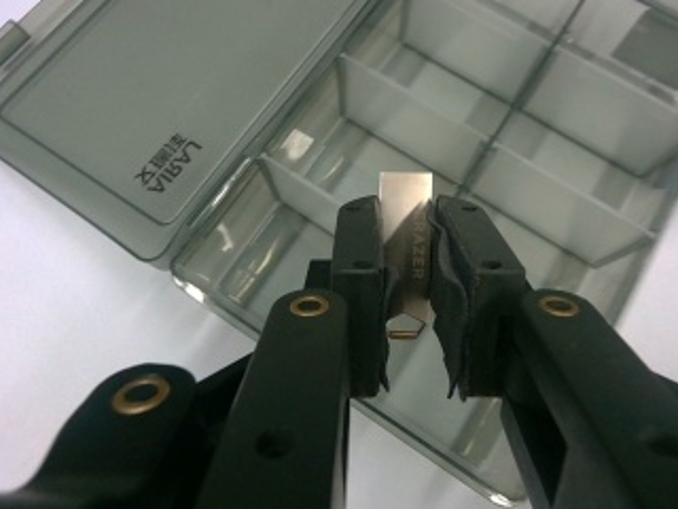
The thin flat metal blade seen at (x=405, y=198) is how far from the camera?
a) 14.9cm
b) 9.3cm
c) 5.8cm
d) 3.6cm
b)
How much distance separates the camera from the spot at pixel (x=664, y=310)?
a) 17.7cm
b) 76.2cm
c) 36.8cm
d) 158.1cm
a)
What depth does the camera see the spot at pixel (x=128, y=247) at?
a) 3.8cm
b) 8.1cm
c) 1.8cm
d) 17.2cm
d)
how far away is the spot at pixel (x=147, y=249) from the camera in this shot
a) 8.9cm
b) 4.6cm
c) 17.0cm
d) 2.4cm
c)
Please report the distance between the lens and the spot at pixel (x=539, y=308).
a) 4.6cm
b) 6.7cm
b)
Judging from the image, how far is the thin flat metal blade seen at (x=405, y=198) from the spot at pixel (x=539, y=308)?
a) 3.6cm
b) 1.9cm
a)
